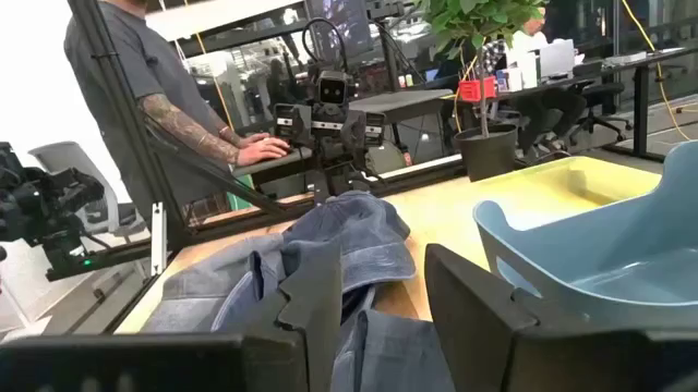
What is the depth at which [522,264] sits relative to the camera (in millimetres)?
233

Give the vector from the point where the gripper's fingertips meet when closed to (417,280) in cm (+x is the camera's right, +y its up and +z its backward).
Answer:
(6.6, -8.8, -33.8)

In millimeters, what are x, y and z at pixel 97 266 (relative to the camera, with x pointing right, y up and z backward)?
(-550, -149, -743)

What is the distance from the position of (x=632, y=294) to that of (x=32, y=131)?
3.22 meters

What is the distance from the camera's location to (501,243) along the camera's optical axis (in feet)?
0.84

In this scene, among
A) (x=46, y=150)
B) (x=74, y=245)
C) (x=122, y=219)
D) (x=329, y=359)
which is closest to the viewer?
(x=329, y=359)

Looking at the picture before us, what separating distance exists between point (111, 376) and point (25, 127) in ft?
10.47

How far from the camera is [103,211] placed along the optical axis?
7.638ft

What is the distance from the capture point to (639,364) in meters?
0.04

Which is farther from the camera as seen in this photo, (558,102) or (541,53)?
(558,102)

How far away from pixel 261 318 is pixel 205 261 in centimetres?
43.9

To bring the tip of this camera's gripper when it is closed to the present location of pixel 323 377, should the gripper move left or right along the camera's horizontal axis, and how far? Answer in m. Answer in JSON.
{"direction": "left", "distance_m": 0.018}

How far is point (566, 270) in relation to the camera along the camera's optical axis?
0.36 meters

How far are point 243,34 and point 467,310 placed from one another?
3683mm

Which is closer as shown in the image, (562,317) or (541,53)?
(562,317)

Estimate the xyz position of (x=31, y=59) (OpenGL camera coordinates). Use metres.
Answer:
(-2.215, 0.932, -2.384)

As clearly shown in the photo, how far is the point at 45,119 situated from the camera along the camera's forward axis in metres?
2.42

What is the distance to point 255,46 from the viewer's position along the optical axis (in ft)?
10.80

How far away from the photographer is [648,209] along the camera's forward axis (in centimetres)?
36.2

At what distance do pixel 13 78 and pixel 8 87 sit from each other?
0.243ft

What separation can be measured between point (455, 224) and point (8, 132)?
2.95 meters

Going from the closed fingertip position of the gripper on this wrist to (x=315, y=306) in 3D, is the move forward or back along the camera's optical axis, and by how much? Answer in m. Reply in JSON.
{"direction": "back", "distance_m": 0.042}

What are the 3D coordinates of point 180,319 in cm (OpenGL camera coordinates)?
(-20.2, -14.2, -40.4)

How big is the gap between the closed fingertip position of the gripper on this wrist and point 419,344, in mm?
217

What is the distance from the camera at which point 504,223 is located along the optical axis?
0.34 m

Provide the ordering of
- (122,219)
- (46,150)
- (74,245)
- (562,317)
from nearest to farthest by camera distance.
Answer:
(562,317) < (74,245) < (46,150) < (122,219)
